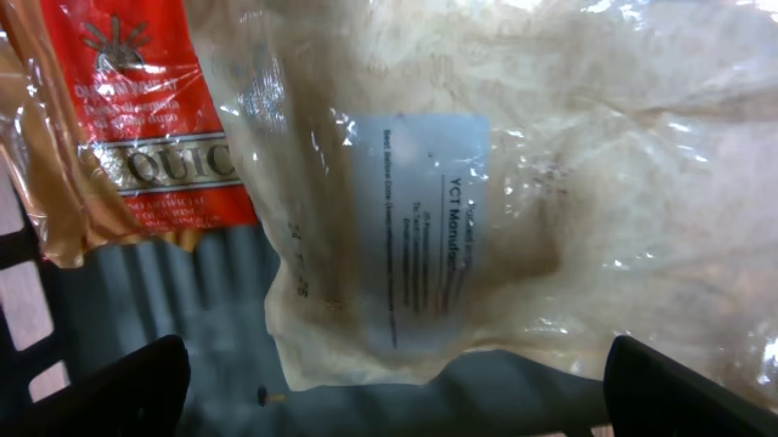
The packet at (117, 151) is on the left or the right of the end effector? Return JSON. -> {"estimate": "left"}
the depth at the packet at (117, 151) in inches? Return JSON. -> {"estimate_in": 4.6}
